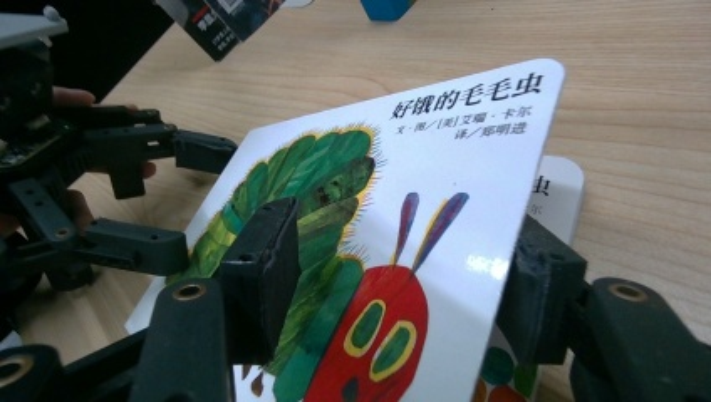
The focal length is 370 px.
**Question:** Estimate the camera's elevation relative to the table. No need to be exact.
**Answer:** The camera is at 130 mm.

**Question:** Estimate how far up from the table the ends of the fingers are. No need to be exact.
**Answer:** The tips are 40 mm up.

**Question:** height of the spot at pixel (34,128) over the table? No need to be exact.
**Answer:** It's 87 mm up.

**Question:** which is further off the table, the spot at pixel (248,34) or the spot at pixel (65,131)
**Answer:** It's the spot at pixel (65,131).

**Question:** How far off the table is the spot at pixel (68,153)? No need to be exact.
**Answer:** It's 71 mm up.

